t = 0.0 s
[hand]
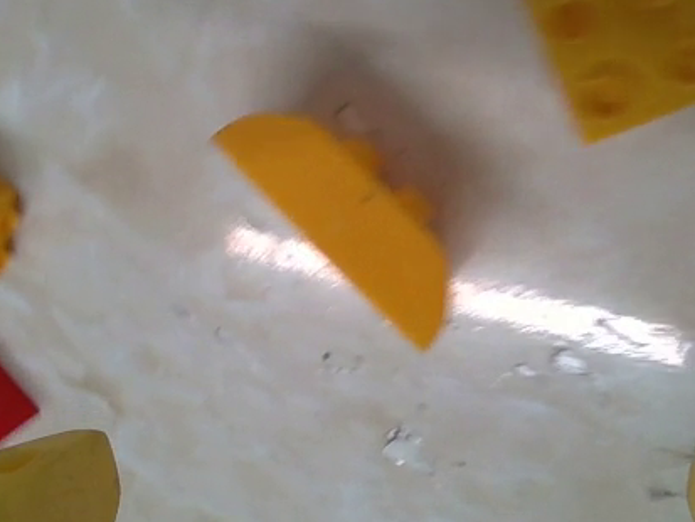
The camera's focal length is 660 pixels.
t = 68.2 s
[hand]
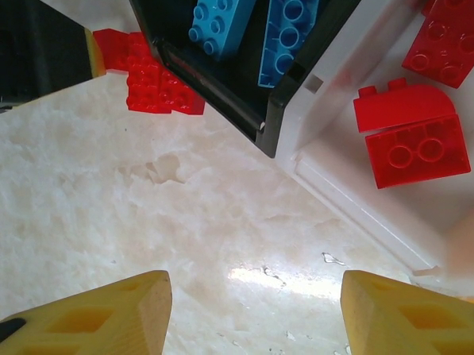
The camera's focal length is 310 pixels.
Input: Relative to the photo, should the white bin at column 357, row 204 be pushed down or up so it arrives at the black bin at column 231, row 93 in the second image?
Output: up
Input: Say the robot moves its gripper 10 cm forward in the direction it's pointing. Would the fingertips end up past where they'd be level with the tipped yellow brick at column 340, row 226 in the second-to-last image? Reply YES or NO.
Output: YES
